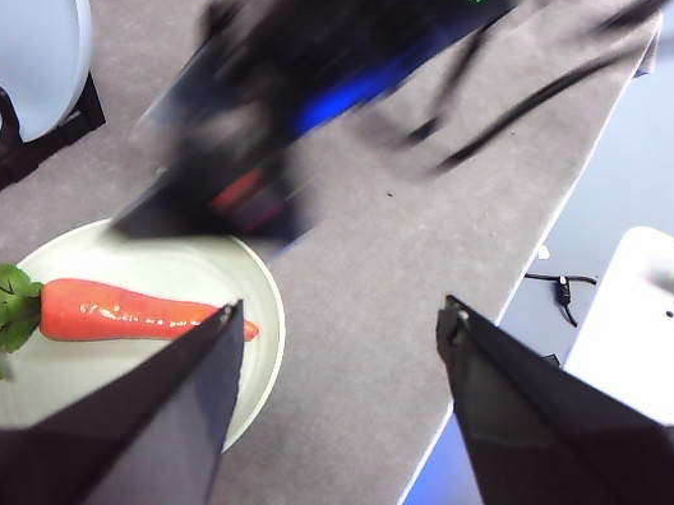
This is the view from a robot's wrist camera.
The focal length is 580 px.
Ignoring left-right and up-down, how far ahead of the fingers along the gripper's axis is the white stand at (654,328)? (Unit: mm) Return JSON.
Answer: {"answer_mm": 265}
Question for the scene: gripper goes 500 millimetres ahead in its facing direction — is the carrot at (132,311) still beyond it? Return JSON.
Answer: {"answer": false}
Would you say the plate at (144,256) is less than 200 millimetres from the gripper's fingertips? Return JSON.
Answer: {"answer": false}
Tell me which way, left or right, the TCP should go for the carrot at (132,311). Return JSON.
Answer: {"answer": "left"}
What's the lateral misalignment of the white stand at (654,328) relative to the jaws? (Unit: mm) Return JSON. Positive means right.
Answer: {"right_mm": 228}
